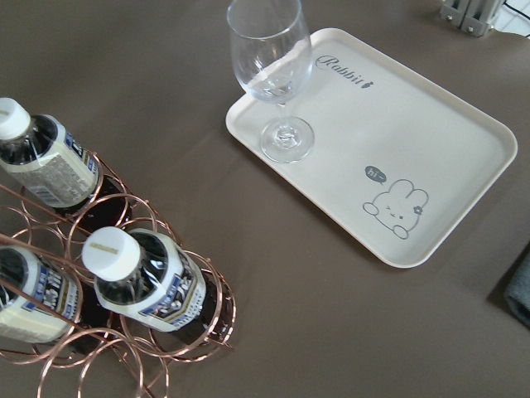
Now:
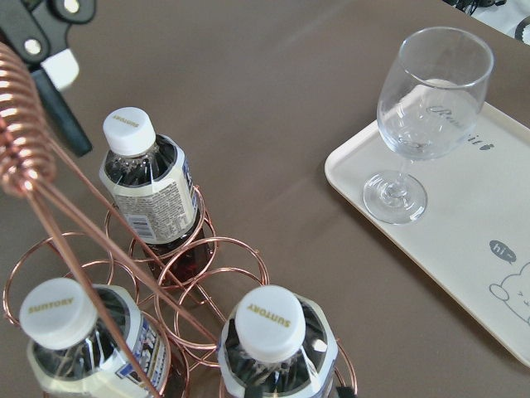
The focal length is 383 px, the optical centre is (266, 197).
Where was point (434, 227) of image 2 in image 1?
[320, 161]
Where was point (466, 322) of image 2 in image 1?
[343, 236]
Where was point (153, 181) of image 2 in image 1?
[38, 156]
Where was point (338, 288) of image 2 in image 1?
[240, 223]
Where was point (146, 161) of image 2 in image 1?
[28, 140]
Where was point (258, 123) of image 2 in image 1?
[168, 86]
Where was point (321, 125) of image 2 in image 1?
[224, 81]
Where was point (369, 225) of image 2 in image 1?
[266, 167]
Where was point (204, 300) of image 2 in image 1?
hidden
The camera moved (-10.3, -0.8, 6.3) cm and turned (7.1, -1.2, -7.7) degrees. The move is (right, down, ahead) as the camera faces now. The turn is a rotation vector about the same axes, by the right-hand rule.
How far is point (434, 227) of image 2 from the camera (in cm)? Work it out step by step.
Match in image 1: (320, 161)
Lens distortion: small
Corrected for the turn = (320, 161) rotated by (-7.1, 1.2, 7.7) degrees = (329, 216)
Parallax in x = 329 - 434 = -105 px
Pixels from centre = 329 - 266 = 63 px
Depth = (focal length * move right - pixels from centre * move ahead) / parallax = (383 * (-10.3) - 63 * 6.3) / (-105) = (-3944.9 - 396.9) / (-105) = -4341.8 / (-105) = 41.4 cm
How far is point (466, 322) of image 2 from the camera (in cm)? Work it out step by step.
Match in image 1: (343, 236)
Lens distortion: small
Corrected for the turn = (343, 236) rotated by (-7.1, 1.2, 7.7) degrees = (344, 296)
Parallax in x = 344 - 466 = -122 px
Pixels from centre = 344 - 266 = 78 px
Depth = (focal length * move right - pixels from centre * move ahead) / parallax = (383 * (-10.3) - 78 * 6.3) / (-122) = (-3944.9 - 491.4) / (-122) = -4436.3 / (-122) = 36.4 cm
